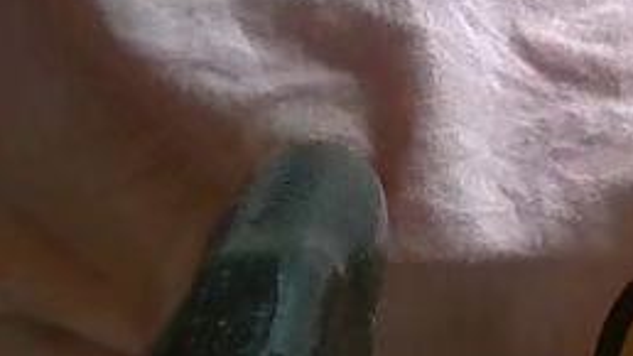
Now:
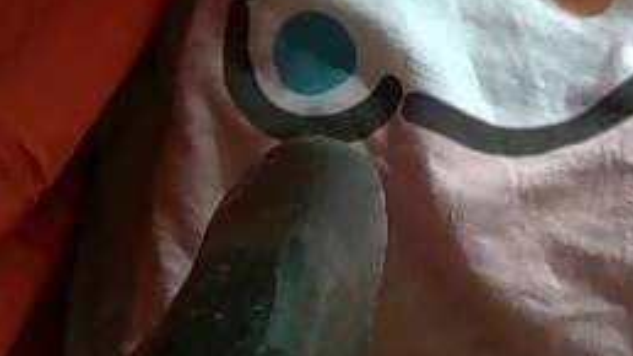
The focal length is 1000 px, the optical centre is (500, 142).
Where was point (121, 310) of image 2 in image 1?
out of view
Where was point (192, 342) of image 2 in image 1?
on the gripper
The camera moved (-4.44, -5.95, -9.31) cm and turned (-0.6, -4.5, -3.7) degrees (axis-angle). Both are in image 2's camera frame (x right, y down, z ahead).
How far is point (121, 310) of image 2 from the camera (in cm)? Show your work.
Same point in image 1: out of view, so can't triangulate
Depth by eye ≈ 32.2 cm
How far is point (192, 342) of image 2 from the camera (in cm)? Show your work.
Same point in image 1: it moves with the camera, so can't triangulate
Depth by eye ≈ 6.5 cm
